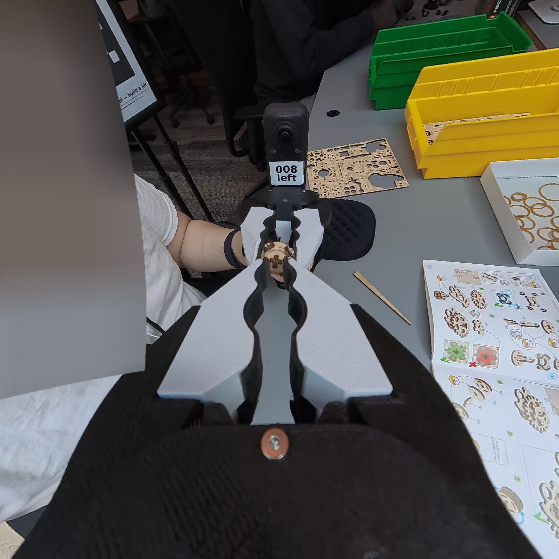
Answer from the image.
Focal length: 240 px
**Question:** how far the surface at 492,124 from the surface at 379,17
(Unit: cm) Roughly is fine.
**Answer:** 76

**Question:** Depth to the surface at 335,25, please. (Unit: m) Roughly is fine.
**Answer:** 0.77

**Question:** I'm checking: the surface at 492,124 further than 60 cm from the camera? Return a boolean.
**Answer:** False

